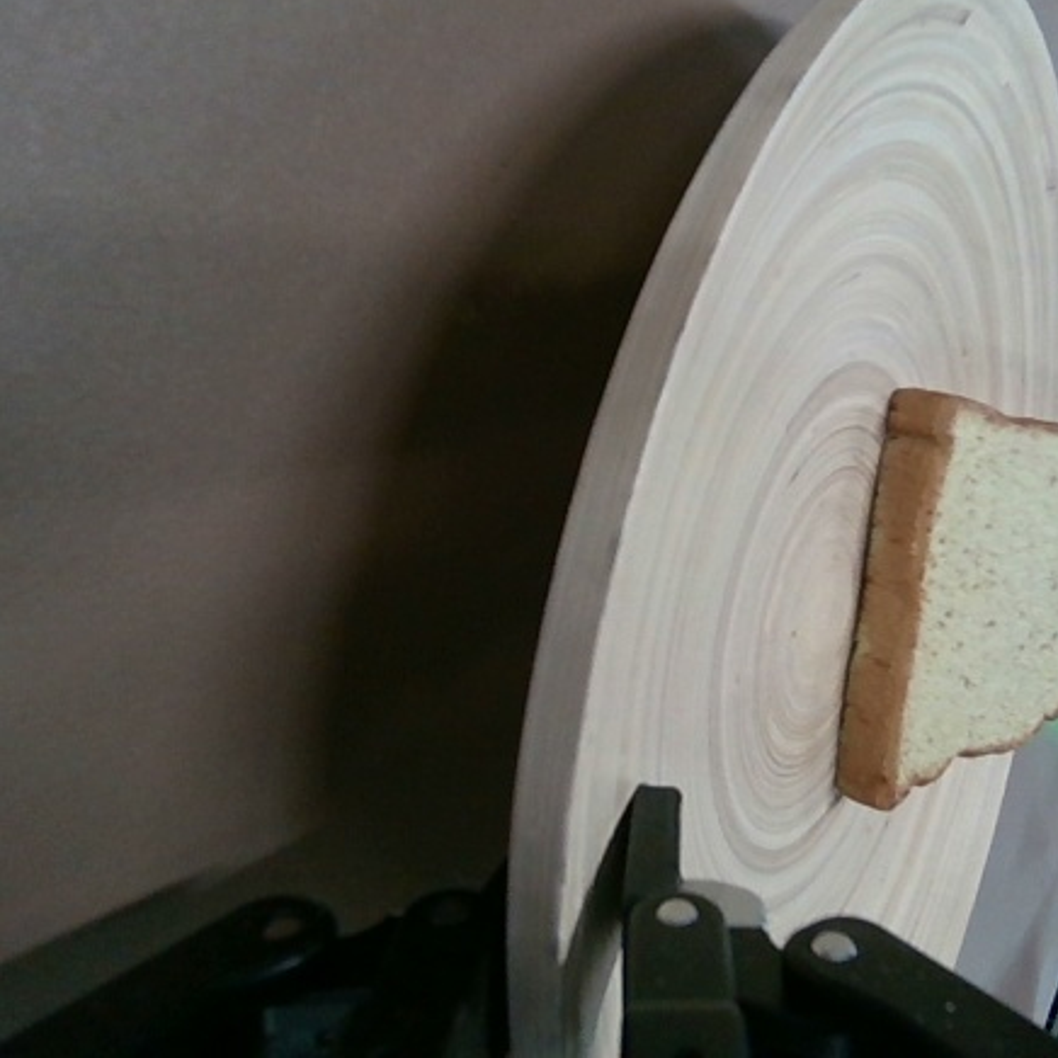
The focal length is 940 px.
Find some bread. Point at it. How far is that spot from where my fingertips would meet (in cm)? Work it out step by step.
Where the fingertips would meet: pixel (604, 841), depth ≈ 16.4 cm
Bread: pixel (991, 549), depth ≈ 27.8 cm
Ahead = object depth - fingertip depth = 27.8 - 16.4 = 11.4 cm
Right of the fingertips ≈ 10.8 cm
Down from the fingertips ≈ -4.3 cm
Total distance = √(ahead² + right² + down²) = √(11.4² + 10.8² + (-4.3)²) = 16.3 cm
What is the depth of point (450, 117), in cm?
13.6
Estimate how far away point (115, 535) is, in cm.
10.7
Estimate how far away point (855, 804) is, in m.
0.280
